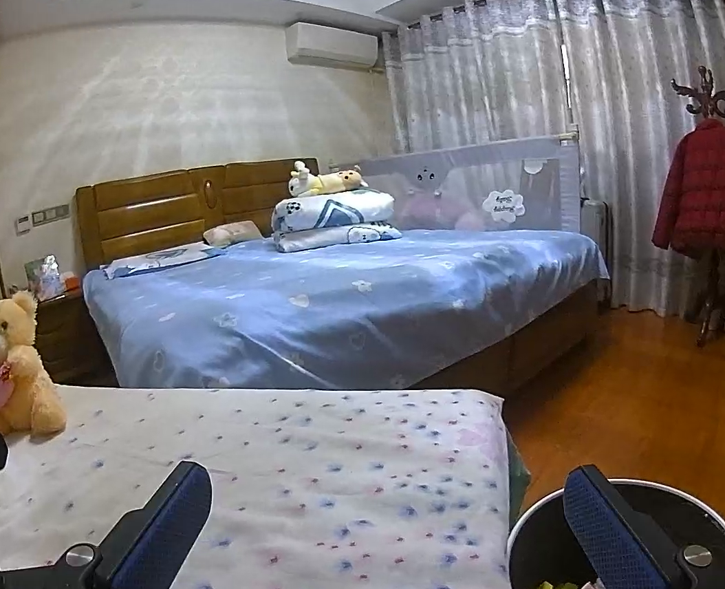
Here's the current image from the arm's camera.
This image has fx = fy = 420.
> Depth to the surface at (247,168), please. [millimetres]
2328 mm
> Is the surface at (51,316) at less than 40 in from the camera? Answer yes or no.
no
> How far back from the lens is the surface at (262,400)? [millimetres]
463 mm
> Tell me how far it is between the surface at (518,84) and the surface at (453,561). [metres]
2.630 m
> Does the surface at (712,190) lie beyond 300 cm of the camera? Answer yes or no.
no
